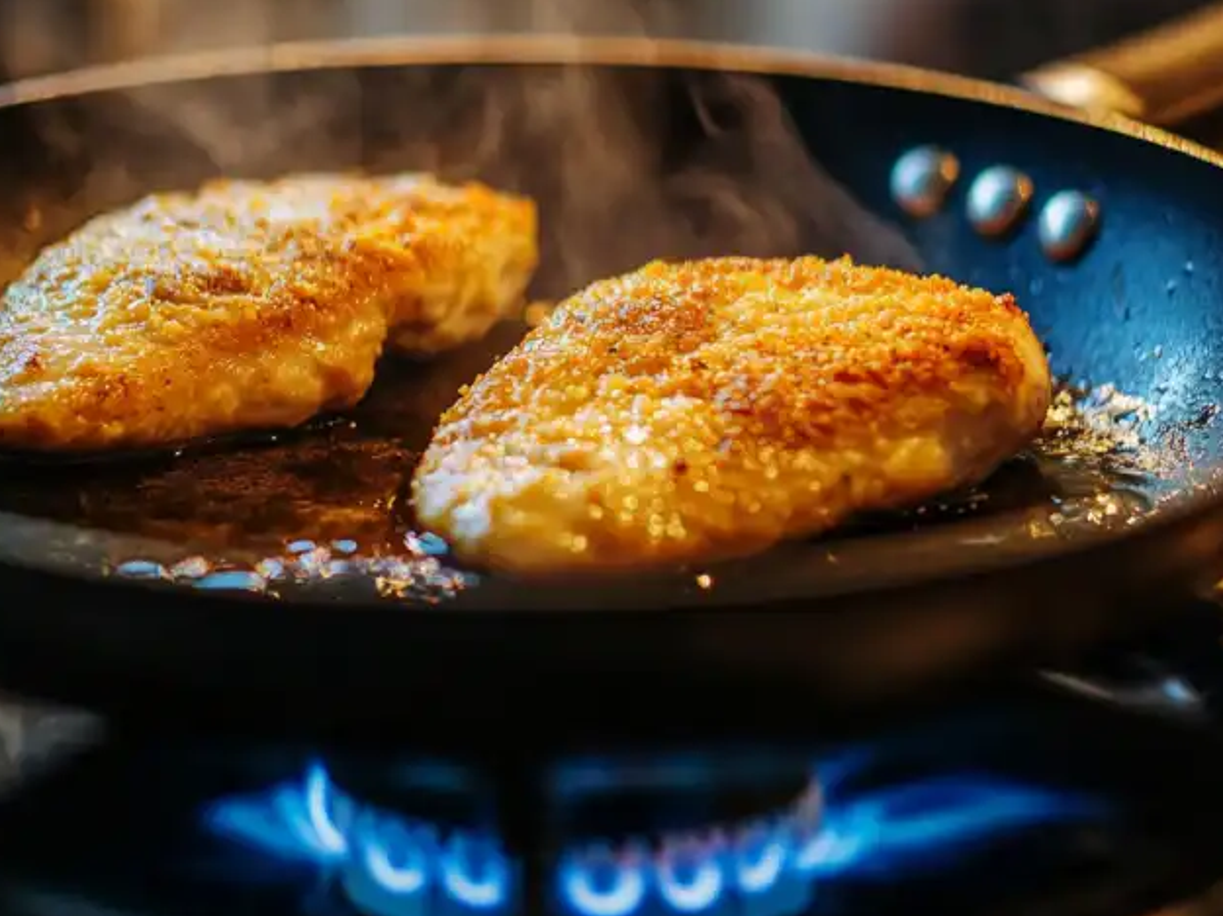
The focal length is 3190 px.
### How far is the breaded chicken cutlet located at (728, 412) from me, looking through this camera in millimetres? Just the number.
571

